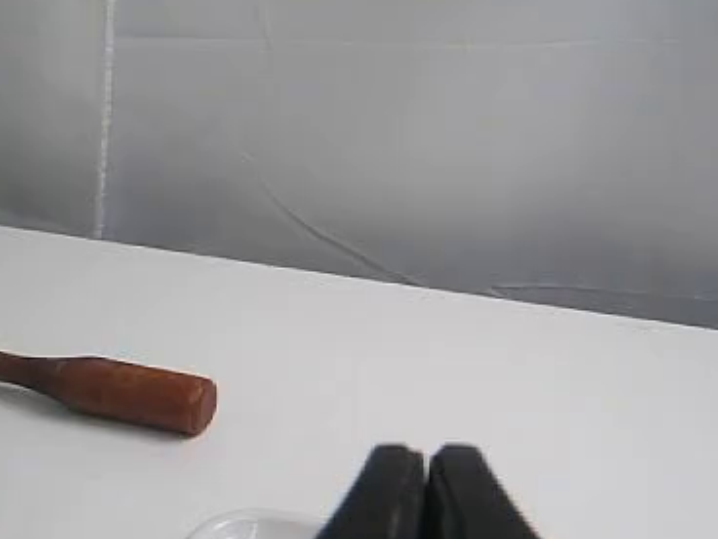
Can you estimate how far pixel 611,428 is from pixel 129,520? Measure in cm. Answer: 28.0 centimeters
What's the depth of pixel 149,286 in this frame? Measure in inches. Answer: 27.3 inches
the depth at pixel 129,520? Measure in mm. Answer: 451 millimeters
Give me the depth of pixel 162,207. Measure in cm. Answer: 84.6 centimeters
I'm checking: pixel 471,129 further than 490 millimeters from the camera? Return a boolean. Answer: true
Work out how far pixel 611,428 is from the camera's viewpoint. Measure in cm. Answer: 56.3 centimeters
